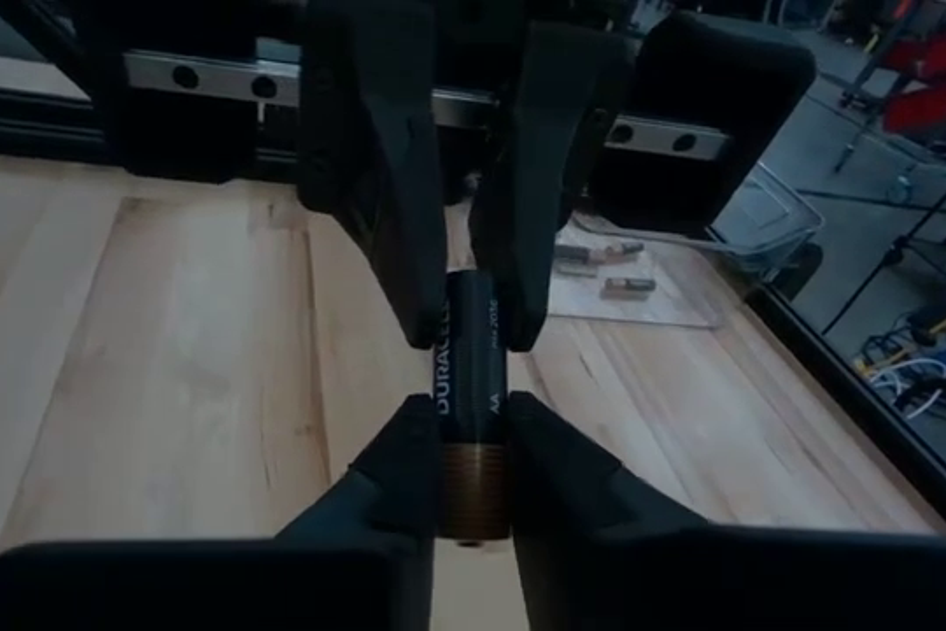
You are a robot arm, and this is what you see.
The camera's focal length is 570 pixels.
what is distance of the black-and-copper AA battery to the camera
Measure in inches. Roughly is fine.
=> 4
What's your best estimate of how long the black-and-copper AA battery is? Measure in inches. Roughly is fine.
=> 2
